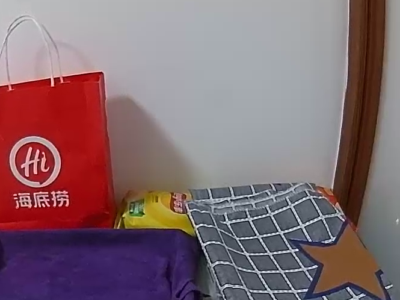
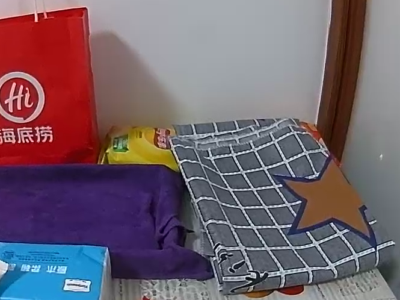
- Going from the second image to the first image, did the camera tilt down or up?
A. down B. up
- B. up
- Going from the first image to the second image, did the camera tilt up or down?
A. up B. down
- B. down
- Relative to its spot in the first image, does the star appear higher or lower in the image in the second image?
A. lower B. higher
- B. higher
